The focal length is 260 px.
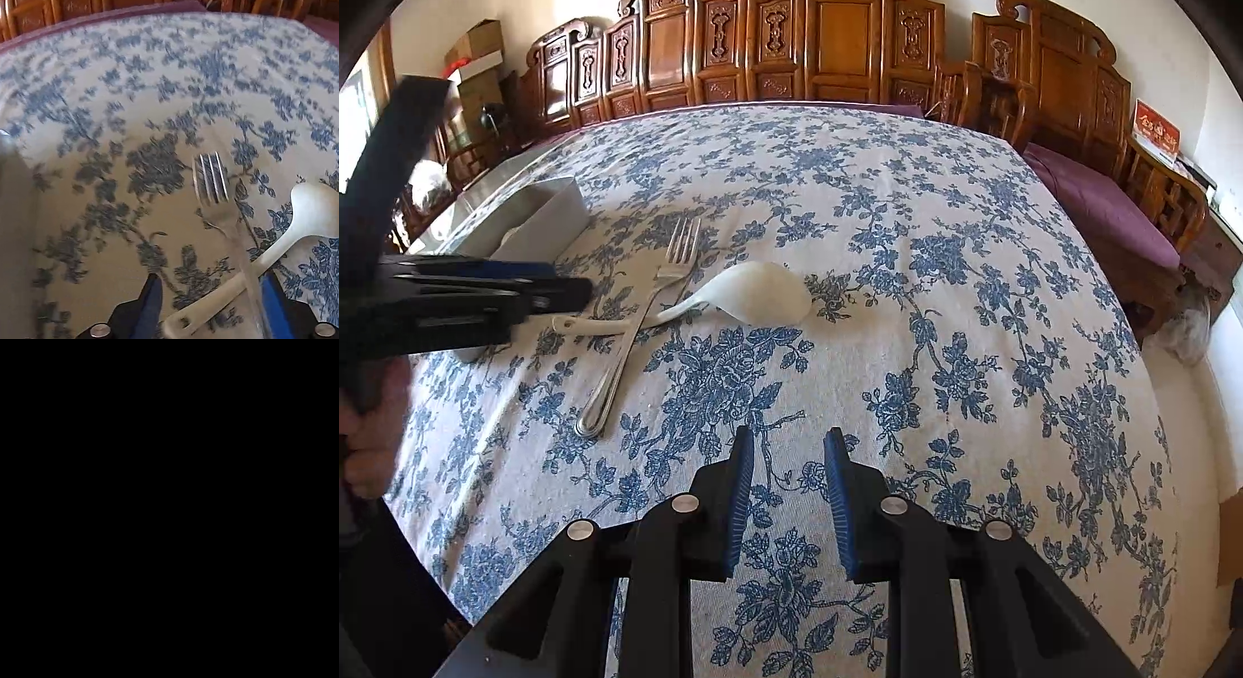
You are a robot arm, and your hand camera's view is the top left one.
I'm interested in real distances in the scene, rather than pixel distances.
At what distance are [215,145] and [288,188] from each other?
0.249 ft

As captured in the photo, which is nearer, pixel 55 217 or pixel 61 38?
pixel 55 217

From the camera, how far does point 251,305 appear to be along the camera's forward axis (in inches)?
5.65

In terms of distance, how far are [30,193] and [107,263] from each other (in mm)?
90

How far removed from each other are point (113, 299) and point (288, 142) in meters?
0.21

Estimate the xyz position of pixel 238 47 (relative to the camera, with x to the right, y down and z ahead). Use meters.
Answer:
(0.104, -0.207, 0.398)

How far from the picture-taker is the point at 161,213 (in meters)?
0.19

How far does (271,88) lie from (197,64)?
0.11 m

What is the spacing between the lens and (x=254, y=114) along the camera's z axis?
0.889 ft

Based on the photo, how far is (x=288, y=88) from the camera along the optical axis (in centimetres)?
31.2

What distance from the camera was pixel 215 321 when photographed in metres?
0.14

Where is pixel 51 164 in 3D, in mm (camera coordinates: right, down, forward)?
(-112, -8, 233)

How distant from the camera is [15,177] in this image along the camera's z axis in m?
0.17

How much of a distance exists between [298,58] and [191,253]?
0.39 meters

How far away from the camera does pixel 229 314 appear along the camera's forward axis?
141mm

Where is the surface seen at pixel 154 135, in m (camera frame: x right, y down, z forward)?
(-0.015, -0.032, 0.249)

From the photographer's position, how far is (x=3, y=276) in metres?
0.12

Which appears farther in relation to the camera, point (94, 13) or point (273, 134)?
point (94, 13)

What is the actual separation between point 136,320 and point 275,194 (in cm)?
15.9

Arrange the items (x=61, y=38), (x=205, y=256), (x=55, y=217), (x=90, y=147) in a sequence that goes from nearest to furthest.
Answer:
(x=205, y=256), (x=55, y=217), (x=90, y=147), (x=61, y=38)

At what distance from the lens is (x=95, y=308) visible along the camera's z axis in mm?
148

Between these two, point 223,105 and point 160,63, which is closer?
point 223,105

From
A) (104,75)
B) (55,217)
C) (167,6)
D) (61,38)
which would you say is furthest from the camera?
(167,6)
